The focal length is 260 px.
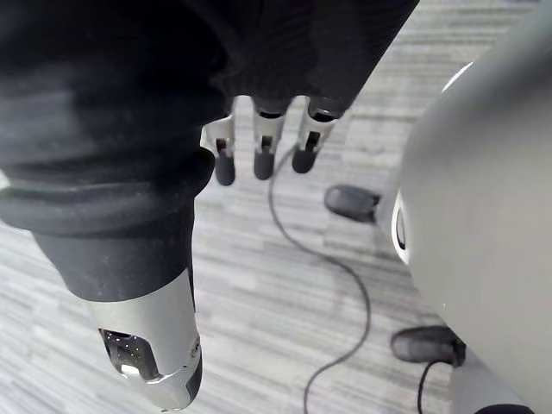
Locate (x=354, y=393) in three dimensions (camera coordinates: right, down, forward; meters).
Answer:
(0.192, 0.399, 0.584)

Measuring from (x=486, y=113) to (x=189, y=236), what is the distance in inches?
5.04

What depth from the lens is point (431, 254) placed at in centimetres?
13.6

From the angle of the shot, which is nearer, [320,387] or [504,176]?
[504,176]

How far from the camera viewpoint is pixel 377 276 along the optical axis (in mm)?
581

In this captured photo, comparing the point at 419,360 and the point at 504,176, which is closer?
the point at 504,176

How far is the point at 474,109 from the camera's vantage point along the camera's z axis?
0.118 metres

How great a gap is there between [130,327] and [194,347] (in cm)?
2.3

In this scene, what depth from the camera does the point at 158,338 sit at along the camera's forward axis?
66 mm

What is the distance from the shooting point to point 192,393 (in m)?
0.083

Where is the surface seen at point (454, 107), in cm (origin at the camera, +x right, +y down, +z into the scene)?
(9.7, -5.7, 13.4)

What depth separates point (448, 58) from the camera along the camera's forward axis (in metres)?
0.552

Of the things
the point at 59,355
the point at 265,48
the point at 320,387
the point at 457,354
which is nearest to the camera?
the point at 265,48

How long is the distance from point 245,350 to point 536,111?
0.726 m

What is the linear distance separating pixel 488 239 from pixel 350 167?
53.3cm

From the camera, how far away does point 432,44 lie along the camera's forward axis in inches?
22.19

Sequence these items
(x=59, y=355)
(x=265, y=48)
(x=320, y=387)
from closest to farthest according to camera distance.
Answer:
(x=265, y=48) → (x=320, y=387) → (x=59, y=355)

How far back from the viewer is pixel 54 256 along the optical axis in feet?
0.178

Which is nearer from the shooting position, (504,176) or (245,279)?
(504,176)

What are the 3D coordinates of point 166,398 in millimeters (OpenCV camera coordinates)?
(-28, 50, 71)

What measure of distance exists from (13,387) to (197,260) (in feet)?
3.449

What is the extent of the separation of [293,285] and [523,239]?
0.579 m

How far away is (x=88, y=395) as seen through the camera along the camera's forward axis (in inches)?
34.08
